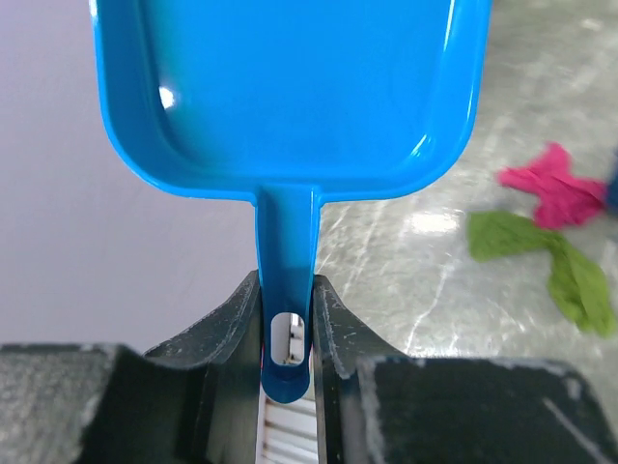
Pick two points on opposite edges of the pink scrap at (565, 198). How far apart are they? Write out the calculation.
Actual size ≈ 7.7 cm
Endpoints: (533, 162), (585, 221)
Size in the image = √((585 - 533)² + (221 - 162)²) = 79 px
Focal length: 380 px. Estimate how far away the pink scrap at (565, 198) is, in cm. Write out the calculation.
Distance = focal length × actual size / size in the image = 380 × 7.7 / 79 = 37.0 cm
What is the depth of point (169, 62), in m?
0.129
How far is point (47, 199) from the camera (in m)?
0.279
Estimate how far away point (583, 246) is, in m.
0.369
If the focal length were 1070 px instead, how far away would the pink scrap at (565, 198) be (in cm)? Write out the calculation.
Distance = focal length × actual size / size in the image = 1070 × 7.7 / 79 = 104.3 cm
